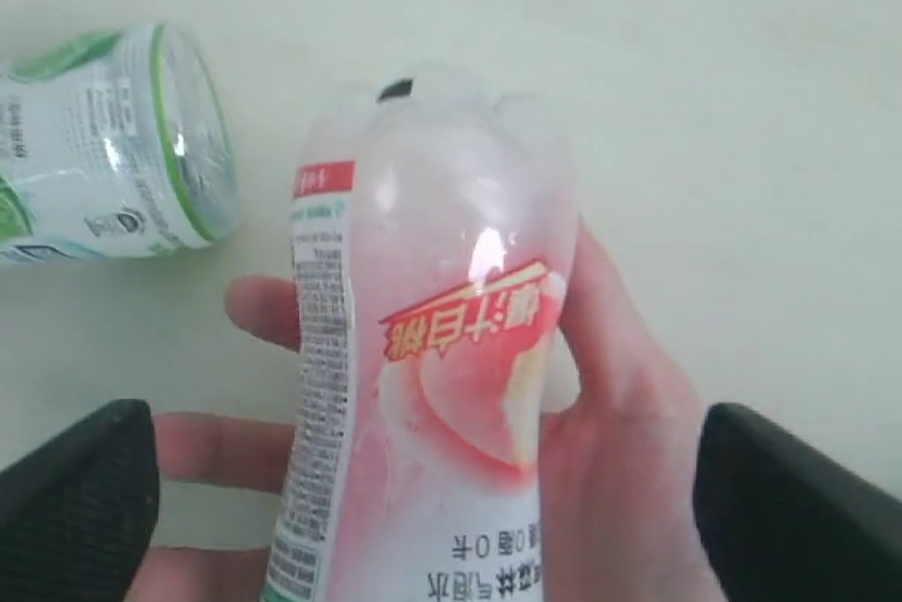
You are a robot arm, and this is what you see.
Say whether the arm needs to shift left or right to align with the lime-green label near 91,46.
Left
How far in front of the end effector tip, along its axis, is the lime-green label near 91,46? Round it. Don't use digits.
Twelve centimetres
How big a vertical shift, in the tool frame, aims the gripper at the lime-green label near 91,46? Round it. Don't use digits.
Up: five centimetres
